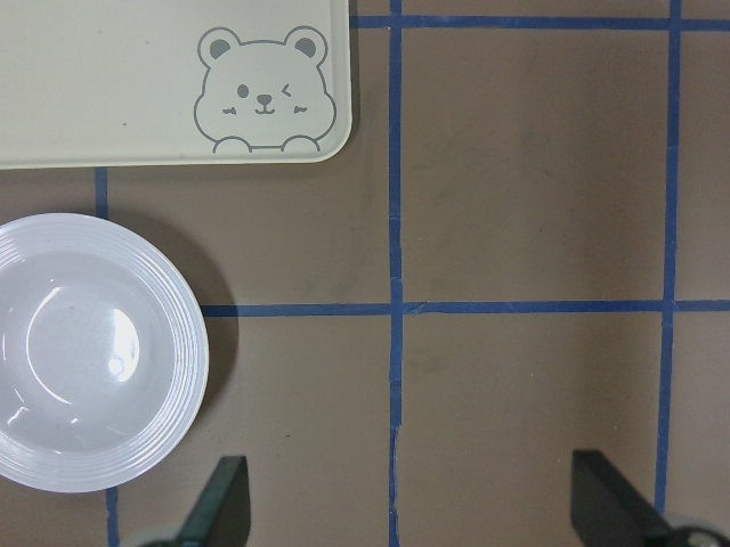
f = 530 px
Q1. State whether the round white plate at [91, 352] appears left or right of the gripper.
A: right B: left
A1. B: left

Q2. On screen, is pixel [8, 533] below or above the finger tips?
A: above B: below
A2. B: below

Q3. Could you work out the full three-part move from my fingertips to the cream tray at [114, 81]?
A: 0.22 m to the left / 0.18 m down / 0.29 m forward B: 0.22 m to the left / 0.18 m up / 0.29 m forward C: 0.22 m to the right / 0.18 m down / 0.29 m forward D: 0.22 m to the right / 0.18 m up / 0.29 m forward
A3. B: 0.22 m to the left / 0.18 m up / 0.29 m forward

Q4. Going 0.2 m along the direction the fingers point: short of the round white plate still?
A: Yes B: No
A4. A: Yes

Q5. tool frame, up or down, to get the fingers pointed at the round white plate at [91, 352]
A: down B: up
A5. A: down

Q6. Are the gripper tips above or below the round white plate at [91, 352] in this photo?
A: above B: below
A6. B: below

